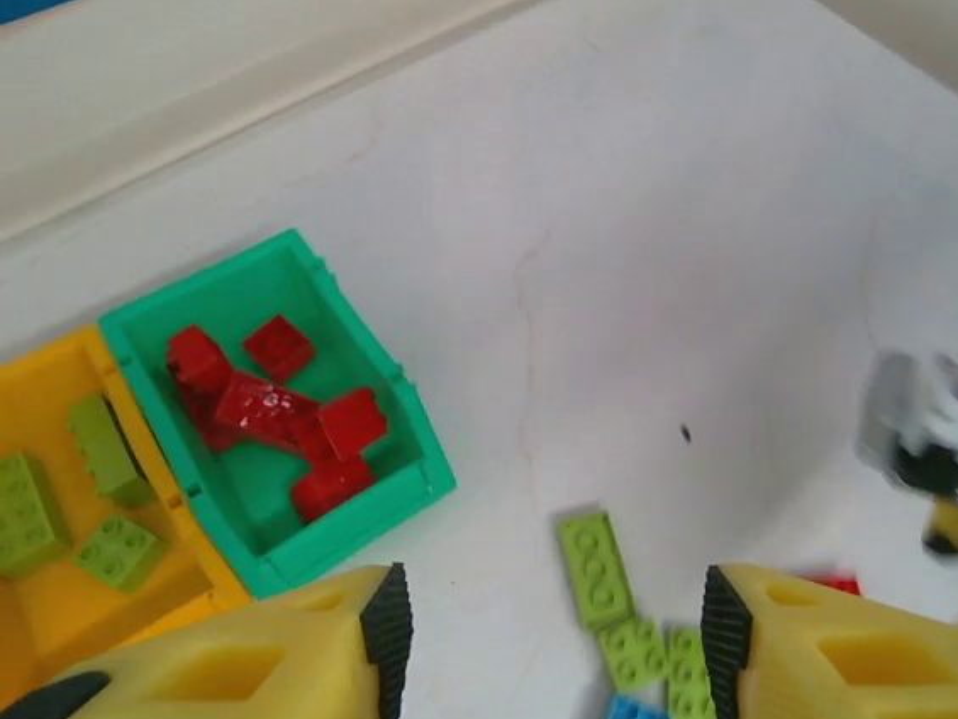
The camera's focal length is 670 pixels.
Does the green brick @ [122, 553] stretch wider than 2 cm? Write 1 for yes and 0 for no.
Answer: 1
